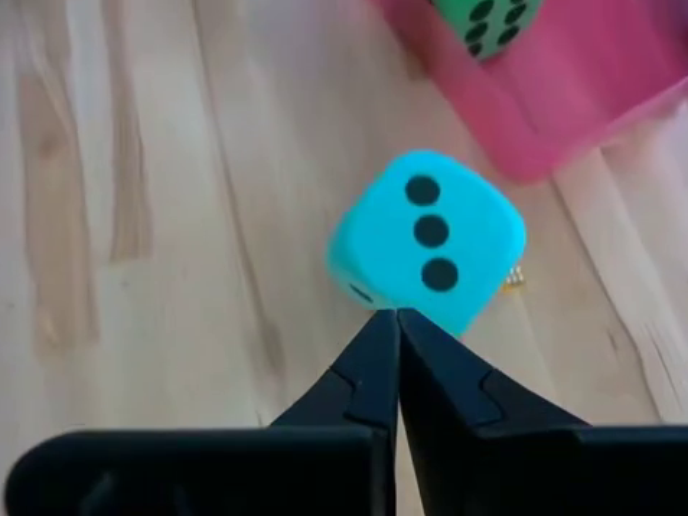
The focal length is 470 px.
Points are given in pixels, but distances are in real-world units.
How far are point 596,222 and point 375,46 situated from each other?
0.202 metres

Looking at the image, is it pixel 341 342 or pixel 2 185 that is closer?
pixel 341 342

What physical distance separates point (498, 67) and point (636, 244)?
157 millimetres

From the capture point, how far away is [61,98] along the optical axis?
13.81 inches

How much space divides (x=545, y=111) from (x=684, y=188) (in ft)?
0.346

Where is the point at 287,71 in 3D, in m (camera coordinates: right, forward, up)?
(-0.041, 0.348, 0.138)

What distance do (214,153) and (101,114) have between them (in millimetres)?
92

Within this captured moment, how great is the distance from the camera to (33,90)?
354 mm

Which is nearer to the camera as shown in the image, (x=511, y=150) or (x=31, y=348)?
(x=511, y=150)

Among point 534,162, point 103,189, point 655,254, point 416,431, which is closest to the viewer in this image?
point 416,431

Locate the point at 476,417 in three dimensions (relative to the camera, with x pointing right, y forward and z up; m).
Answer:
(0.017, 0.060, -0.020)

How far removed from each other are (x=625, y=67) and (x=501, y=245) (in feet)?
0.704

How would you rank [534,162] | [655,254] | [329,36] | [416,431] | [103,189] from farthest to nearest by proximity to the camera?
1. [329,36]
2. [103,189]
3. [655,254]
4. [534,162]
5. [416,431]

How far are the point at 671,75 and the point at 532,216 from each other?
153 mm

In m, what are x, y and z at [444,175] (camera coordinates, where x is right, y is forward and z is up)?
(0.051, 0.233, 0.041)

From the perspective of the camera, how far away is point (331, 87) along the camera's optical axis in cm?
34.2

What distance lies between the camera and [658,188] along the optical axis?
308 millimetres

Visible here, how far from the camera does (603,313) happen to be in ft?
0.944

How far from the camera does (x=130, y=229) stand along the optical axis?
12.58 inches

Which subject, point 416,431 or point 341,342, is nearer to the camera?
point 416,431

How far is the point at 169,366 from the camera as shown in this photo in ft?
0.964

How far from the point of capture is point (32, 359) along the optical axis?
30.0 cm

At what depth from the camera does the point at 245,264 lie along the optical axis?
1.014ft
